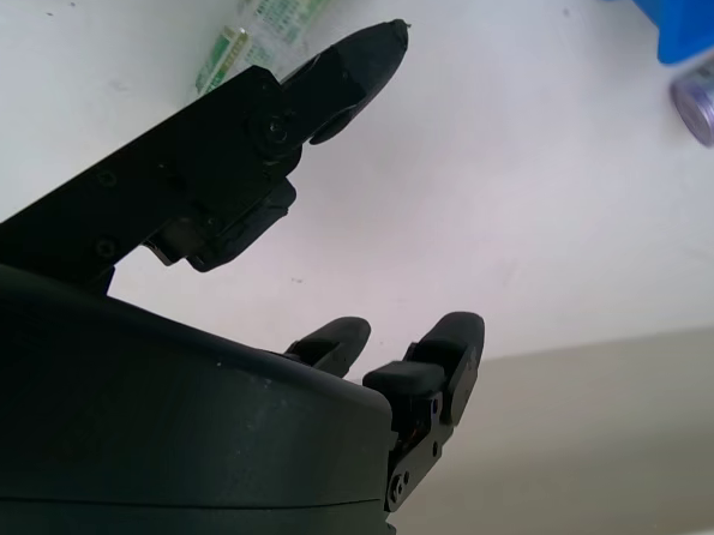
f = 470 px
> depth of the spot at <443, 107>
approx. 324 millimetres
> depth of the spot at <96, 110>
approx. 291 millimetres
> depth of the spot at <520, 41>
approx. 296 millimetres
